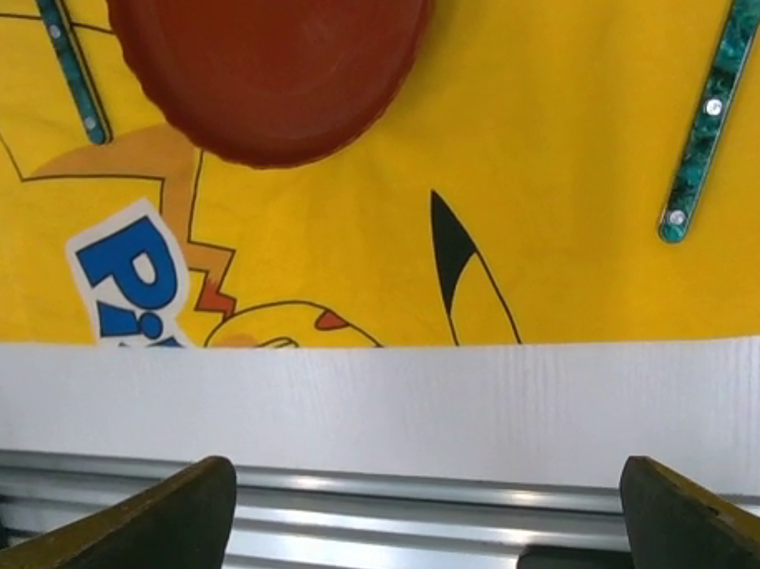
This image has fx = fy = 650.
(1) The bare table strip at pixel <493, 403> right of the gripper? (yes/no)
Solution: yes
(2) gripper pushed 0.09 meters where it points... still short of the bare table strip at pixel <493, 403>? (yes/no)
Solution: yes
